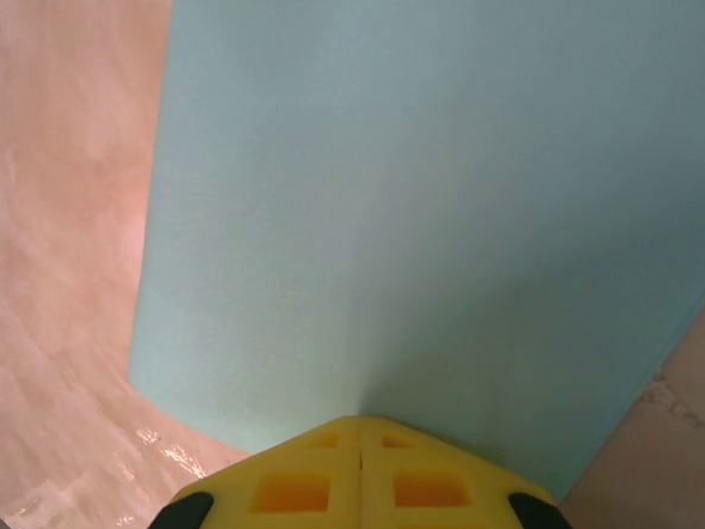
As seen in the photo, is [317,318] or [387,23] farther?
[317,318]

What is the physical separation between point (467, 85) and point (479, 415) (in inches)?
2.02

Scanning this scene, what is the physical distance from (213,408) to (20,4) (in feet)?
0.35

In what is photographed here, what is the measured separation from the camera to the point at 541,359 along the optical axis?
0.07 metres

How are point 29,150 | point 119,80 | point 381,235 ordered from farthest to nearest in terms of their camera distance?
point 29,150, point 119,80, point 381,235

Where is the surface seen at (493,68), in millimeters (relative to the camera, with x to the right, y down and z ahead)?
(19, -26, 63)

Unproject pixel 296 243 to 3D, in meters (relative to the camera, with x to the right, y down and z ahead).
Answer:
(-0.010, -0.004, 0.087)

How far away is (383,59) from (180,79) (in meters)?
0.04

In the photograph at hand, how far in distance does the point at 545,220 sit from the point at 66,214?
122 millimetres

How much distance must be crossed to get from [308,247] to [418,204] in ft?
0.08

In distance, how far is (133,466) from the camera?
14.6 cm

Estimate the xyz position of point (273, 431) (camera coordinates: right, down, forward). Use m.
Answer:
(-0.017, 0.037, 0.104)

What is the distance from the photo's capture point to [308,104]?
78 mm

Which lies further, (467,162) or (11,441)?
(11,441)

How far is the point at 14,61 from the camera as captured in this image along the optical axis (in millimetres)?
121

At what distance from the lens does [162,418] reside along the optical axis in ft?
0.43

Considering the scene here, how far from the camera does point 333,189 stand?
8.0cm

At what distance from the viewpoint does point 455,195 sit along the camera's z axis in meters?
0.07

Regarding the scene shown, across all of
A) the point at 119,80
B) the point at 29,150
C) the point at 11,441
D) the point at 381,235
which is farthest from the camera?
the point at 11,441

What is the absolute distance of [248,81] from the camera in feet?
0.27

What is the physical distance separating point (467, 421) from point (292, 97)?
0.06 meters

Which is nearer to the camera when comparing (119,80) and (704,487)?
(704,487)

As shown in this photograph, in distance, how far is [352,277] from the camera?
0.270ft
